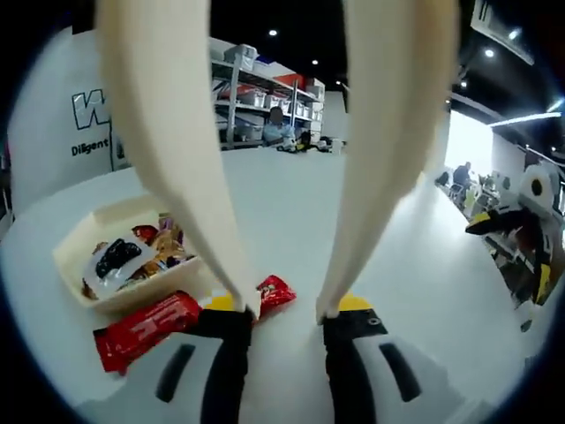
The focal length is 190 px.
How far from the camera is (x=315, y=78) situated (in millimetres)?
3669

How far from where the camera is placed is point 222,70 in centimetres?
185.6

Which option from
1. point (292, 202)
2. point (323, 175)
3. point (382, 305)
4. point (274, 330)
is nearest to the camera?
point (274, 330)

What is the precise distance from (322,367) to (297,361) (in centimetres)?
1.6

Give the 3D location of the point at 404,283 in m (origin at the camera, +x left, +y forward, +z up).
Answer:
(-0.123, 0.155, -0.074)

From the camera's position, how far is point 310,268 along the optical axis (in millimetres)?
178

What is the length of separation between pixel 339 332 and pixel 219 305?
66mm

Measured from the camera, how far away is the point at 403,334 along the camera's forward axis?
102mm

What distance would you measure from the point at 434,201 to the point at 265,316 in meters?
0.600

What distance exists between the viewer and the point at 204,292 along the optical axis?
13.2 cm

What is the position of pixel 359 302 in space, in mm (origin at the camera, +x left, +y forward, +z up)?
(-40, 88, -49)

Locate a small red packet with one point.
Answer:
(275, 291)

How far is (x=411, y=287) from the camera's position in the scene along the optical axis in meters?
0.149

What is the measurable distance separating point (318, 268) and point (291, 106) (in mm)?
3490

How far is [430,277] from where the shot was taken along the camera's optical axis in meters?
0.160

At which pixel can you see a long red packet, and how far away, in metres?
[146, 322], 0.077 metres

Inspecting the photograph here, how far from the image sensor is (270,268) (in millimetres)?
173

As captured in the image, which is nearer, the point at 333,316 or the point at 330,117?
the point at 333,316

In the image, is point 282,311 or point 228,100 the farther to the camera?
point 228,100

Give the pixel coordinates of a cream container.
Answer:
(70, 257)
